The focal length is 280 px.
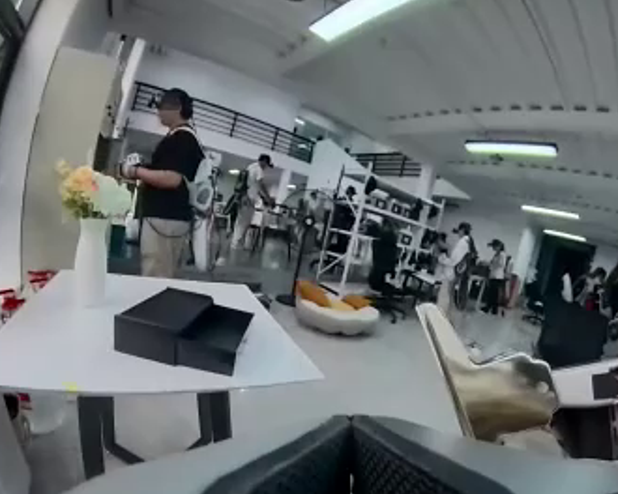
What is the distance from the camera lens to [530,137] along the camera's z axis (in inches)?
118.01

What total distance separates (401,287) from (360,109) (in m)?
2.77

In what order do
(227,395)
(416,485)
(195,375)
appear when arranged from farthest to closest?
1. (227,395)
2. (195,375)
3. (416,485)

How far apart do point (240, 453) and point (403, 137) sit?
16.712ft

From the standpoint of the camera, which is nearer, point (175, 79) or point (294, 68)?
point (294, 68)

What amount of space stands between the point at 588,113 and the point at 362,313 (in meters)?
3.30

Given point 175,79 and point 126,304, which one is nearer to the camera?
point 126,304

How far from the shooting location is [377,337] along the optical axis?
2.94 m

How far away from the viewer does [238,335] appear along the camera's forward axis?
0.62m

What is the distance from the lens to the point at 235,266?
4.13 m

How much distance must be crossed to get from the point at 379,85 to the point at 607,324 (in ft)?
11.51

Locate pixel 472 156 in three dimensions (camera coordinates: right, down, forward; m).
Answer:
(2.782, -1.643, 4.336)

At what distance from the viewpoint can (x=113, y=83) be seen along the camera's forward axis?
1574 millimetres

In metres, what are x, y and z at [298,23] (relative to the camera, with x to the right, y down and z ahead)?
(-0.157, -2.239, 2.485)

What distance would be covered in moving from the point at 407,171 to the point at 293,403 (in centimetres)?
512.1

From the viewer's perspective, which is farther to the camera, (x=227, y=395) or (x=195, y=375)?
(x=227, y=395)

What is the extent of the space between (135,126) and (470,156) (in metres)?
7.43

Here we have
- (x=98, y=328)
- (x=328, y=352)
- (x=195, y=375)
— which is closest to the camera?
(x=195, y=375)

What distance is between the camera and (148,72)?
6.03 metres

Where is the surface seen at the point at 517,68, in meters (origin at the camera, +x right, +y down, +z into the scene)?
(1.876, -1.749, 2.018)

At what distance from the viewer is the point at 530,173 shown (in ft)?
13.19

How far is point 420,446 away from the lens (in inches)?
2.59

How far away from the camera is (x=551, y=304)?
156.9cm
